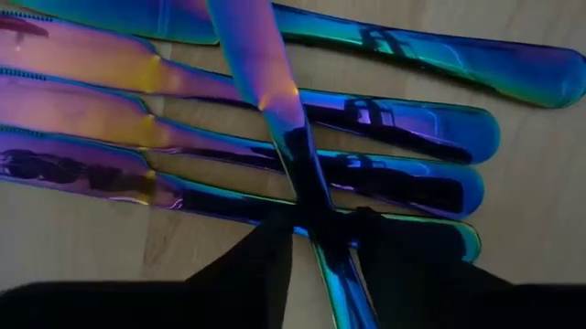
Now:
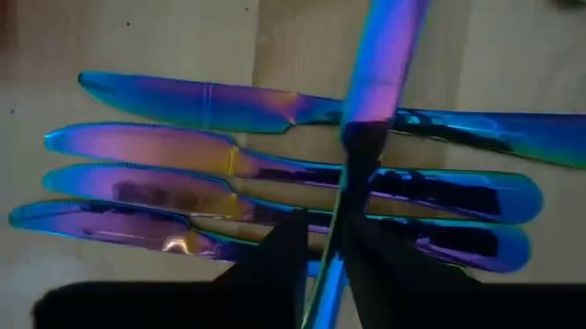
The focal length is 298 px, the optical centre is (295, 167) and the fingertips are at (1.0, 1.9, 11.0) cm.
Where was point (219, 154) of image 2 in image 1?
[136, 65]
